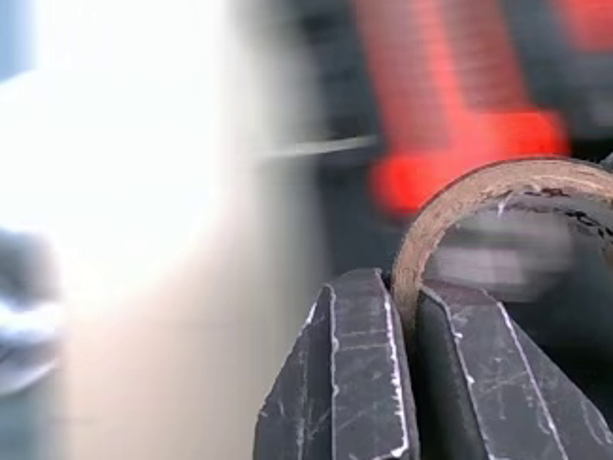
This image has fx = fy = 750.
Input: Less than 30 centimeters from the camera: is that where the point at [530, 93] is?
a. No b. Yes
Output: b
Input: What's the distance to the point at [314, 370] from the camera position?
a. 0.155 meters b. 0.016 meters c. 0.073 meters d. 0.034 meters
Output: c
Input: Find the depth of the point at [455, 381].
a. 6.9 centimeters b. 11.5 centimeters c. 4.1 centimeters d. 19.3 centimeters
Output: a
